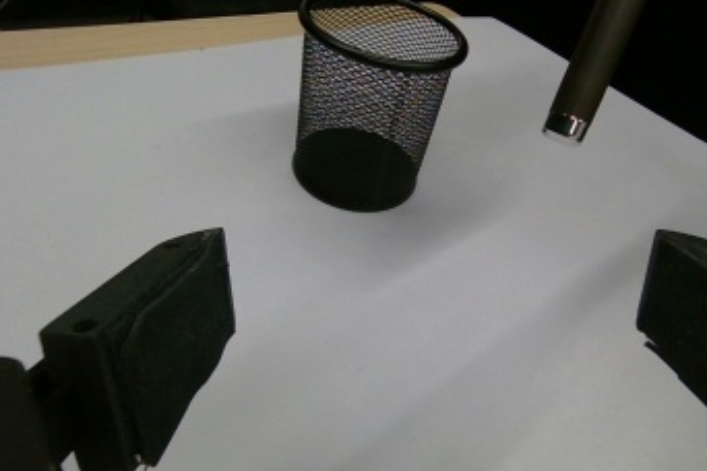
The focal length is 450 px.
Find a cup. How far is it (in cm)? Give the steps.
Pixel: (377, 104)
Edge pixels: (301, 103), (439, 108)
Size in the image = √((439 − 301)² + (108 − 103)²) = 138 px
True size ≈ 7.6 cm
Depth = focal length × true size ÷ size in the image = 450 × 7.6 ÷ 138 = 24.8 cm
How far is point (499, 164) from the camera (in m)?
0.353
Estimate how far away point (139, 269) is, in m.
0.074
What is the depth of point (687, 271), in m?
0.078
